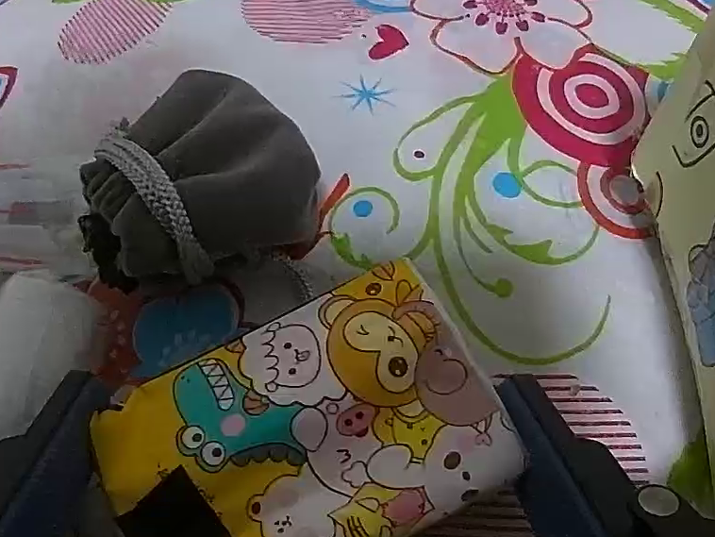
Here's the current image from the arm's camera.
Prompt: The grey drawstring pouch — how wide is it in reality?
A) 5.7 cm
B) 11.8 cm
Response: A

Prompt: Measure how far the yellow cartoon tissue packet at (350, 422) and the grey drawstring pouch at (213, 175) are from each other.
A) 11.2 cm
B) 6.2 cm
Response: B

